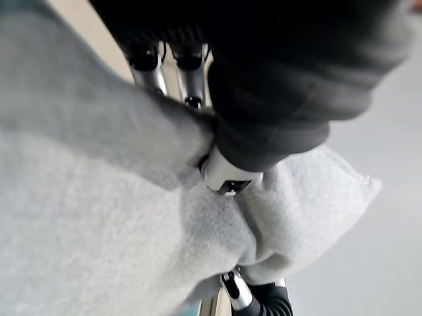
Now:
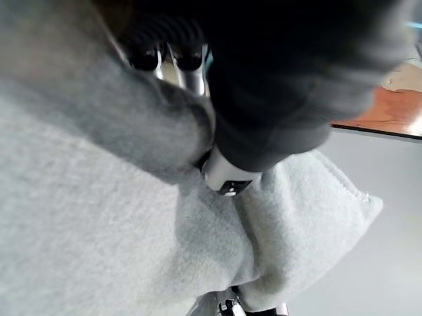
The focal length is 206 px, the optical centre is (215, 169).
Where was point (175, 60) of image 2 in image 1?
on the gripper
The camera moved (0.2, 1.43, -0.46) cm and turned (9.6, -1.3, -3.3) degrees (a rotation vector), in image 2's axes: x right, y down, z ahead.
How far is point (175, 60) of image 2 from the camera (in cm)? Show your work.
In image 1: it moves with the camera, so can't triangulate
Depth ≈ 12.2 cm
